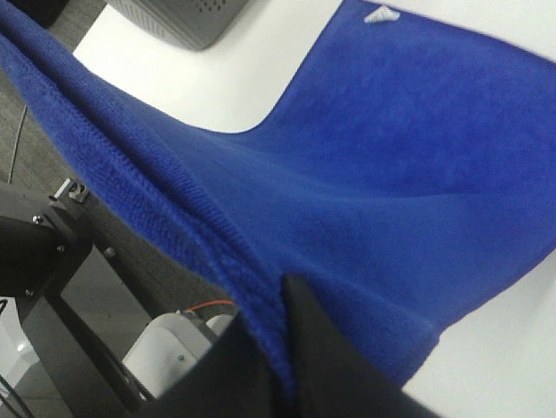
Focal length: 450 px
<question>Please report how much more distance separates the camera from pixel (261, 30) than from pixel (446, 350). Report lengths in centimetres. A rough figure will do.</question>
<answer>approx. 18 centimeters</answer>
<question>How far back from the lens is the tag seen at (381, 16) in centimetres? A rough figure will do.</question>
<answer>approx. 51 centimeters</answer>
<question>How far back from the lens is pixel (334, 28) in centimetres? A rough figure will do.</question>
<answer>approx. 54 centimeters</answer>
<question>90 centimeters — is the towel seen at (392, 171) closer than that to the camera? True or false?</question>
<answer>true</answer>
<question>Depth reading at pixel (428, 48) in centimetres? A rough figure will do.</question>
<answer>approx. 48 centimeters</answer>
